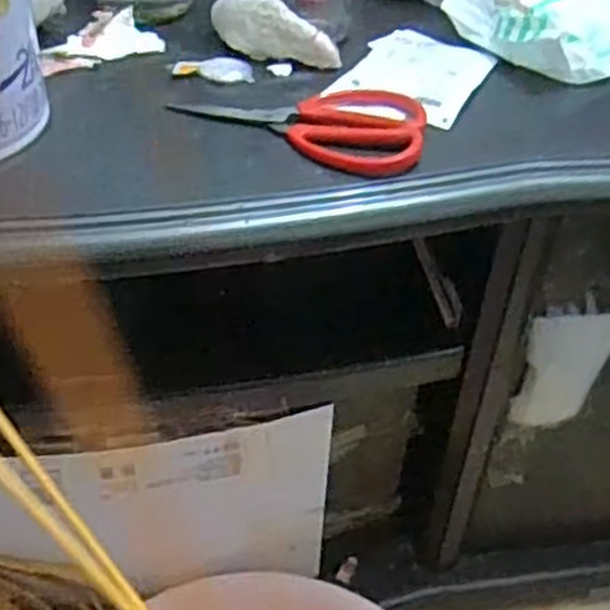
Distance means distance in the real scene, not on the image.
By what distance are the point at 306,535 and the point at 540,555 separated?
268 mm

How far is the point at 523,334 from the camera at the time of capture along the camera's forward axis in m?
0.686

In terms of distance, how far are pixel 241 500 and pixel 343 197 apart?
1.151 feet

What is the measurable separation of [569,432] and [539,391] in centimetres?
16.0

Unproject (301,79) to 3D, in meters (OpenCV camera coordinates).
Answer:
(-0.003, -0.157, 0.608)

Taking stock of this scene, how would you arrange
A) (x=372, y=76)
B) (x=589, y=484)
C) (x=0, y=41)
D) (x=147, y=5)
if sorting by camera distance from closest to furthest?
(x=0, y=41) < (x=372, y=76) < (x=147, y=5) < (x=589, y=484)

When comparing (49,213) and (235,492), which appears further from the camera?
(235,492)

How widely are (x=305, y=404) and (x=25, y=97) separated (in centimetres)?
31.3

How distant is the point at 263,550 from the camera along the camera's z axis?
2.616ft

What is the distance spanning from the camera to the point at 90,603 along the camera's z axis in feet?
2.504

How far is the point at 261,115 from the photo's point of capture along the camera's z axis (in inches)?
22.21

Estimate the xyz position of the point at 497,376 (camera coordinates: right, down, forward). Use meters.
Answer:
(0.155, 0.057, 0.710)

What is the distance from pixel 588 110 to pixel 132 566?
537 millimetres

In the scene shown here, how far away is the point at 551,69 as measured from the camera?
0.623 meters

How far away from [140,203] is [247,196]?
70mm

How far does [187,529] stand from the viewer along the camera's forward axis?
0.788 metres

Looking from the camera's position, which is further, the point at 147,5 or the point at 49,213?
the point at 147,5

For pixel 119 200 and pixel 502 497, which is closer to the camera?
pixel 119 200

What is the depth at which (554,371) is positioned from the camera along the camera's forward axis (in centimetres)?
71.5

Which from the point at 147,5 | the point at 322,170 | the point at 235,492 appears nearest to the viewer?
the point at 322,170

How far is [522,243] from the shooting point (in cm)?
62.7

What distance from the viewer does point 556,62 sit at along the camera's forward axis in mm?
618

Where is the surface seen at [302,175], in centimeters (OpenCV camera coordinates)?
(-0.1, -7.9, 53.3)
